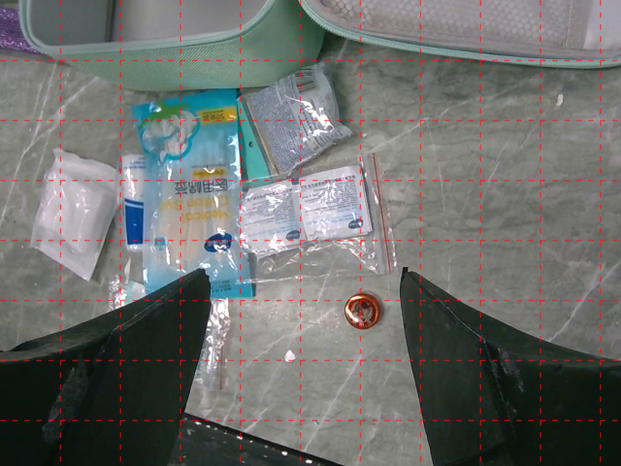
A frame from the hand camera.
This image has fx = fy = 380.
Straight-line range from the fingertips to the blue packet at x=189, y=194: 197 mm.
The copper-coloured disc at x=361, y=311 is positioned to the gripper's right.
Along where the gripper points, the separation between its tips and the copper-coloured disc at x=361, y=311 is 52 mm.
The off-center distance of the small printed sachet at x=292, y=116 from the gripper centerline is 15 mm to the left.
